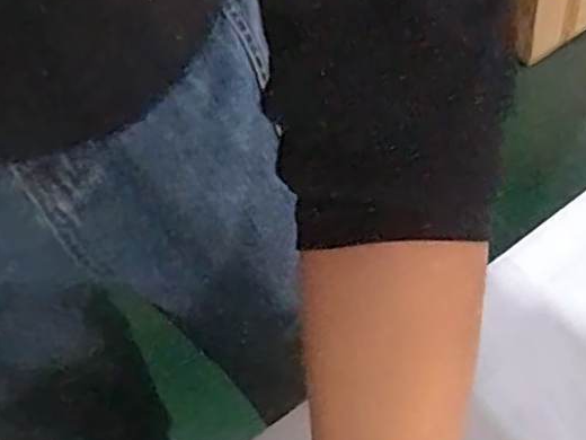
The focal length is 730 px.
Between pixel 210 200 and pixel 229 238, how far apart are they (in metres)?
0.03

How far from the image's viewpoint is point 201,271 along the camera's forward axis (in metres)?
0.49

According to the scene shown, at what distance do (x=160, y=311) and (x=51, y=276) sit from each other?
8.1cm

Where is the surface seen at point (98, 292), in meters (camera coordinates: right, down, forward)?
(-0.118, 0.049, 0.504)

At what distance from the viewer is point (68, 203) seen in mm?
420

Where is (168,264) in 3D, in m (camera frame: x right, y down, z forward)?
(-0.073, 0.030, 0.485)

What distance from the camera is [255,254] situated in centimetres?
48.2

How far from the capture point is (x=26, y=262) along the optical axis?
0.45 meters

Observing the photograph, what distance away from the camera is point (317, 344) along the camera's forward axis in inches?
10.70

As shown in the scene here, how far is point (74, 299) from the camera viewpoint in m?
0.50

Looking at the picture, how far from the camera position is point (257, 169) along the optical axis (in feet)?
1.54

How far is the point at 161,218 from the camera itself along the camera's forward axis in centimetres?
44.0

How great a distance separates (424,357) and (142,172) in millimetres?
214

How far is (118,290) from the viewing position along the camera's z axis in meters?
0.51

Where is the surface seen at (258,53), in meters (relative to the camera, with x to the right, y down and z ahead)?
(-0.016, -0.097, 0.469)
